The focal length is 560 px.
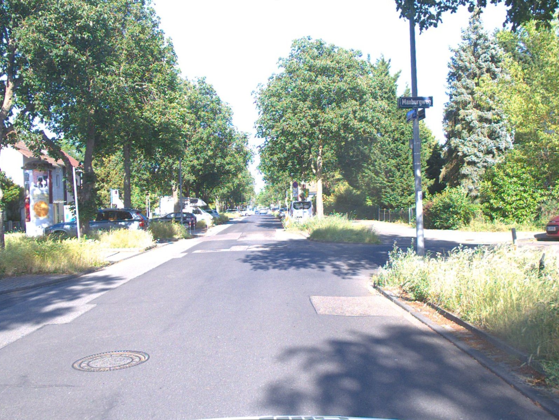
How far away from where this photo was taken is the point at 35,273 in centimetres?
1469

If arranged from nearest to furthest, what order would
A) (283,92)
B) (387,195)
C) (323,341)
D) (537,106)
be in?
(323,341) → (537,106) → (283,92) → (387,195)

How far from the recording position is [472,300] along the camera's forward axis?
298 inches

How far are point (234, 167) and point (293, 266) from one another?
3739cm

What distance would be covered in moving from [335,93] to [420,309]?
1018 inches

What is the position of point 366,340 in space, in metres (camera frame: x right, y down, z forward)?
(1.03, 1.47, 6.69)

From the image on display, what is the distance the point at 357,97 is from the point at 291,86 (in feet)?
13.1

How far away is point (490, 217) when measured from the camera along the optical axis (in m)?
27.6

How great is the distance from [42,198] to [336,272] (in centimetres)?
2064

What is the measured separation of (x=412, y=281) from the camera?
368 inches

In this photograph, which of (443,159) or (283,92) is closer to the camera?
(283,92)

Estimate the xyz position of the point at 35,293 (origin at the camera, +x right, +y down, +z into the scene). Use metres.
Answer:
(-4.92, 1.60, 11.34)

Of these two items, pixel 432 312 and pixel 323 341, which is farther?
pixel 432 312

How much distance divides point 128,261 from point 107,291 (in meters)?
8.10

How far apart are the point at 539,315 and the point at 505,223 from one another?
20.6 meters

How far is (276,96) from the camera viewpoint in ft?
114

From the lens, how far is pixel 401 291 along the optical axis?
10.1 m

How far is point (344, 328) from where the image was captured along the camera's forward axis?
7356 millimetres

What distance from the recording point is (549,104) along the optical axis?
23.0m

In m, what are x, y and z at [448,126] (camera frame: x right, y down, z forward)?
(14.12, -6.69, 47.37)

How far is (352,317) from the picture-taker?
825cm

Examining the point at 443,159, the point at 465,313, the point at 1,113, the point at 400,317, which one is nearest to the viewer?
the point at 465,313

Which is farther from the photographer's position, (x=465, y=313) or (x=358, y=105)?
(x=358, y=105)
